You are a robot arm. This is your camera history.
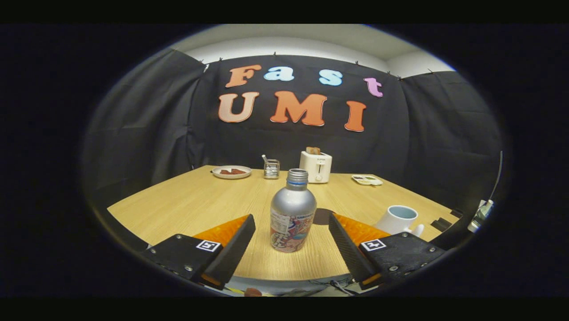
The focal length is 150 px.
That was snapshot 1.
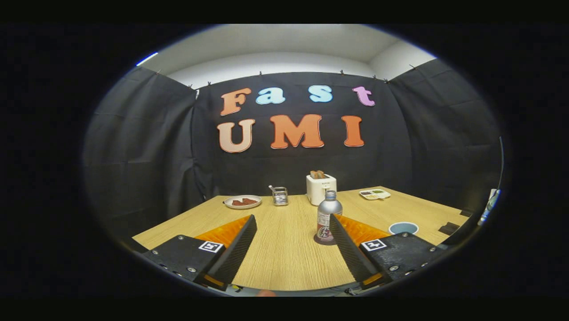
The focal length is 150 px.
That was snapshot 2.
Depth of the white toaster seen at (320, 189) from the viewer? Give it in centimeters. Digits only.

61.2

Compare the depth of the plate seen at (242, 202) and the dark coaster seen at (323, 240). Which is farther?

plate

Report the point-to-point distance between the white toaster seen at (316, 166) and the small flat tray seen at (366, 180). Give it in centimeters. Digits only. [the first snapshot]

28.9

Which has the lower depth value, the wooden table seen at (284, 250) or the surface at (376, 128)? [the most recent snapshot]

wooden table seen at (284, 250)

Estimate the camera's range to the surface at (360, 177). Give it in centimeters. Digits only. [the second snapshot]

82.9

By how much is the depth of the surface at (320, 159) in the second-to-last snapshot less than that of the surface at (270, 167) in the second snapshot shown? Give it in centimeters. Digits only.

27.6

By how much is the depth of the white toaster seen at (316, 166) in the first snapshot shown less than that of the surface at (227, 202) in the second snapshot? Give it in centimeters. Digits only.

12.0

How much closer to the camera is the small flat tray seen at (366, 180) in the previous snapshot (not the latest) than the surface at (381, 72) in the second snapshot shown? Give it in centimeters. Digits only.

13.0

